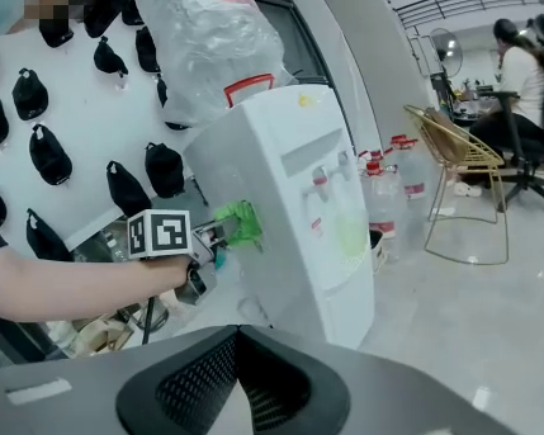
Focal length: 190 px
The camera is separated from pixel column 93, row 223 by 56.9 cm.
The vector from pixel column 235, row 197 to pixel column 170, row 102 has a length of 30.2 cm.
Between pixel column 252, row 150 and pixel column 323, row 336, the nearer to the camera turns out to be pixel column 252, row 150.
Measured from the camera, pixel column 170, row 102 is 39.9 cm away.
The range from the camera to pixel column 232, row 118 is 26.9 cm.
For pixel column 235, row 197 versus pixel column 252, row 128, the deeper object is pixel column 235, row 197.
